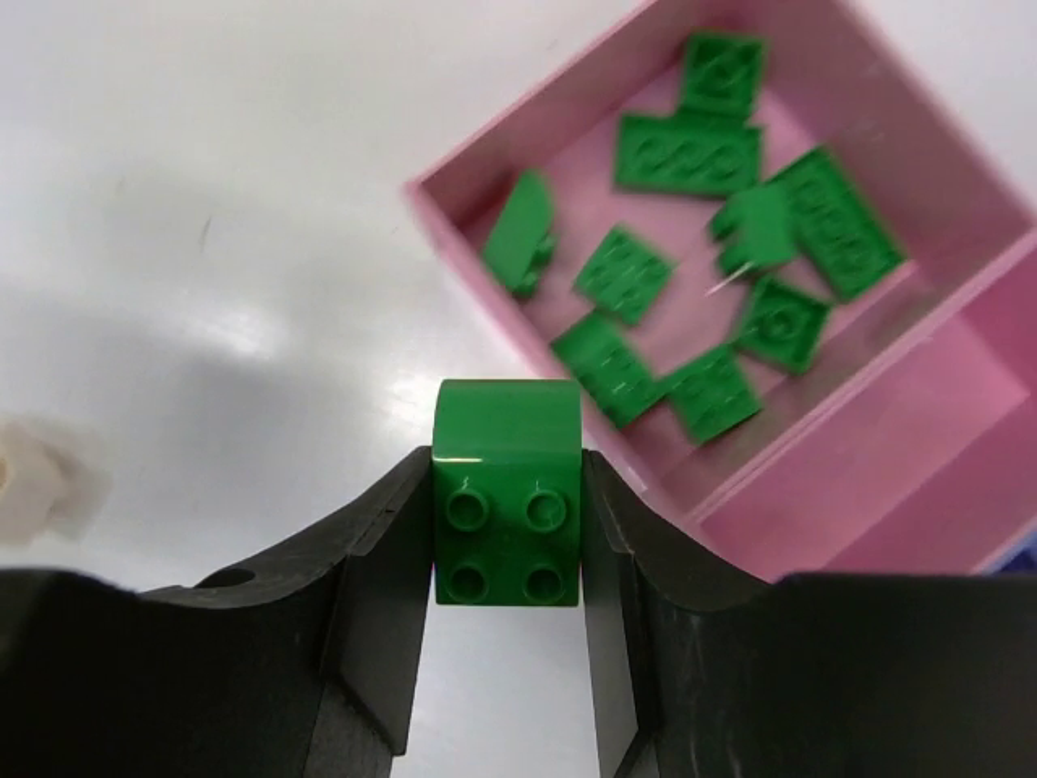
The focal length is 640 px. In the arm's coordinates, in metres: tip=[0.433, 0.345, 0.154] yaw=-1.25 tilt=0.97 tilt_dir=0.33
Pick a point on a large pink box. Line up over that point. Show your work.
Large pink box: pixel (887, 461)
Going straight down, the gripper lands at: (507, 465)
Error right in the image ≈ 0.159 m
Error up in the image ≈ -0.001 m
Image right, in the arm's axes = (cos(yaw), sin(yaw)) = (cos(-1.25), sin(-1.25)) = (0.315, -0.949)
Image up, in the arm's axes = (-sin(yaw), cos(yaw)) = (0.949, 0.315)
Move = error right × image right + error up × image up = 0.159 × (0.315, -0.949) + (-0.001) × (0.949, 0.315) = (0.049, -0.151) m
Target = tip + move = (0.433, 0.345) + (0.049, -0.151) = (0.482, 0.194) m
Length of the move = √(0.049² + (-0.151)²) = 0.159 m
Lined up to begin with (within 0.02 m)? 0.159 ≥ 0.02, so no
